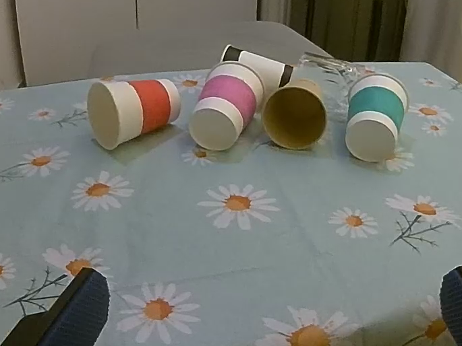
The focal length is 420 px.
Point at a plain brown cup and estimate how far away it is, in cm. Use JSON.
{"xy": [297, 115], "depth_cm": 45.7}
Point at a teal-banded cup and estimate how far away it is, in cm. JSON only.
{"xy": [376, 118], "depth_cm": 41.6}
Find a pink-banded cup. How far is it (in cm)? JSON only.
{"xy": [225, 105], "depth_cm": 42.2}
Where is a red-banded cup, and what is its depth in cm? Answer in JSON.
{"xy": [133, 112], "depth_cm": 41.5}
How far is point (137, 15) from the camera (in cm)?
153.0
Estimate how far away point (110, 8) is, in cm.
147.9
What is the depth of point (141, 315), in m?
0.26
